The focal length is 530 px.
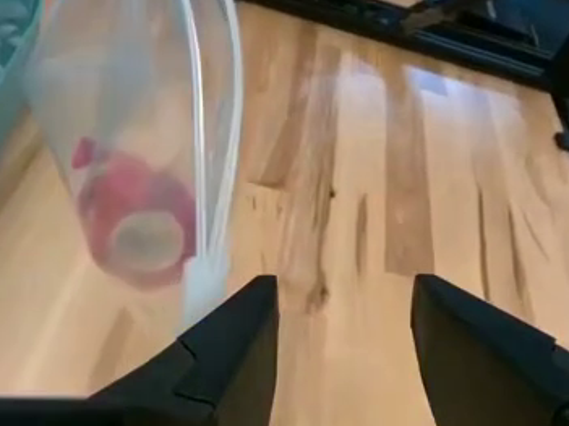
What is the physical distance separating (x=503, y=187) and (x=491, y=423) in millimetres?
512

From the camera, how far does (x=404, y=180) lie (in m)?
0.508

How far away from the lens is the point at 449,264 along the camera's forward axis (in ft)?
1.477

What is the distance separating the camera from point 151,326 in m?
0.351

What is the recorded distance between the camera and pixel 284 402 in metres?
0.338

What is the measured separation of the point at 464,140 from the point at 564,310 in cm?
21.3

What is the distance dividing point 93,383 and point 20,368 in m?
0.044

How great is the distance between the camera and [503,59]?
68.8cm

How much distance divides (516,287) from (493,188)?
121mm

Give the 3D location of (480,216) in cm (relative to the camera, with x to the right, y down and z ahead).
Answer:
(18.7, 0.3, 50.0)

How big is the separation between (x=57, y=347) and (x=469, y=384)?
1.005 feet

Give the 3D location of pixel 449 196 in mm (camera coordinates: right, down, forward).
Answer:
(160, -16, 510)

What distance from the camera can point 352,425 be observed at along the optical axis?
1.112 ft

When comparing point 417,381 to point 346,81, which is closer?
point 417,381

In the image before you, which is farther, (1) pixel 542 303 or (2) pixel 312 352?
(1) pixel 542 303

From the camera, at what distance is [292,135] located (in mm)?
512

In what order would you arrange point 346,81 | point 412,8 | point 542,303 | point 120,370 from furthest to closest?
1. point 412,8
2. point 346,81
3. point 542,303
4. point 120,370

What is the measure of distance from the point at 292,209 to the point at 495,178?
9.24 inches

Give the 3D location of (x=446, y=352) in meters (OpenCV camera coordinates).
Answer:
(0.026, 0.023, 0.085)

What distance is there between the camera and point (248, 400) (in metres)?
0.075

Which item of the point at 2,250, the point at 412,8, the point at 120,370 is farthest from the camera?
the point at 412,8

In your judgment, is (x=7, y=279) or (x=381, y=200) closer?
(x=7, y=279)

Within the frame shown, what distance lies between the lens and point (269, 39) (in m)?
0.614
